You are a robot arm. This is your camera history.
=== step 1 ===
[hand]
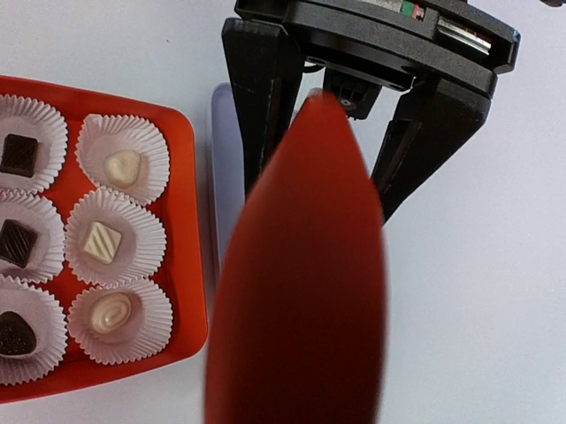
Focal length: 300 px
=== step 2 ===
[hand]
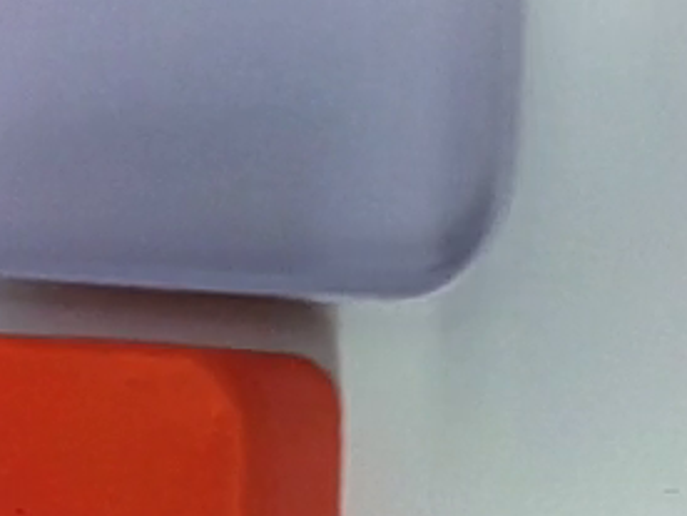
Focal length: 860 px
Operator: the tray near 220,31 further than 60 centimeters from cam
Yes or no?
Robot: no
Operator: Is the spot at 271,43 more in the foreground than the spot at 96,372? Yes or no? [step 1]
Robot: yes
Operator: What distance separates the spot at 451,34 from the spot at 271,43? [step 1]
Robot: Roughly 5.7 centimeters.
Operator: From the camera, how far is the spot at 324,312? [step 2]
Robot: That's 29.3 centimeters.
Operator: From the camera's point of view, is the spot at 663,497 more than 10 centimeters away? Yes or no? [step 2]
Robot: yes
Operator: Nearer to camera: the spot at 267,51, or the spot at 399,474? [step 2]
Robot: Looks like the spot at 399,474.
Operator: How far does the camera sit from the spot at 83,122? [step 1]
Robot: It's 19.0 centimeters away.
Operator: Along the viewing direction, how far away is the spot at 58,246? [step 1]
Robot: That's 16.8 centimeters.
